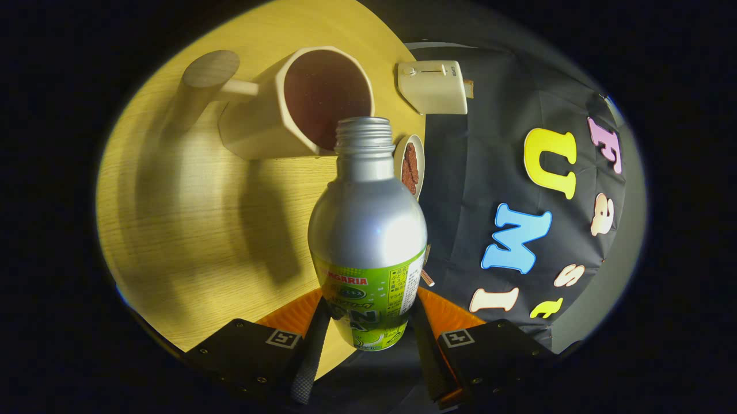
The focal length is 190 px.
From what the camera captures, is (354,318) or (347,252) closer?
(347,252)

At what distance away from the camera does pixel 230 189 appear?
0.162 meters

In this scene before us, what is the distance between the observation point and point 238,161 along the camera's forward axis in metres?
0.162

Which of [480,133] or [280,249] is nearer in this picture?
[280,249]

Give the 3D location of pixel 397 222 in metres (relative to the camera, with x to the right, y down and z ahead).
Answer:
(0.010, 0.004, 0.080)

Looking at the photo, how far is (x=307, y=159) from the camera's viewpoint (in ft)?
0.793

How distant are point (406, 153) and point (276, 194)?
0.348 metres

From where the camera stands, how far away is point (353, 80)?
12.5cm

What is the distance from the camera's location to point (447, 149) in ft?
2.251

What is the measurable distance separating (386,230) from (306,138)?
0.080m

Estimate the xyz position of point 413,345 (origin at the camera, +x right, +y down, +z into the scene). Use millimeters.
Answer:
(185, 699, 655)

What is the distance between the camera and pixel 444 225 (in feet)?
2.478

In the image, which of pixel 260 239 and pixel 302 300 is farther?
pixel 260 239

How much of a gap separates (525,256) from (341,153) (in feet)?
2.975

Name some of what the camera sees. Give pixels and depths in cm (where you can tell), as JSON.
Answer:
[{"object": "cream mug", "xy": [299, 106]}, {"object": "round light-wood table", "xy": [189, 219]}, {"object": "round wooden coaster", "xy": [211, 69]}, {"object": "black booth cloth", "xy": [484, 190], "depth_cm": 65.9}, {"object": "silver metal bottle", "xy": [367, 229], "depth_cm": 7.6}]

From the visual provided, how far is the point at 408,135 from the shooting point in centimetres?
44.3

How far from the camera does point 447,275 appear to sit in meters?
0.782

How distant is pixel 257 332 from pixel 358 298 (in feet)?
0.200
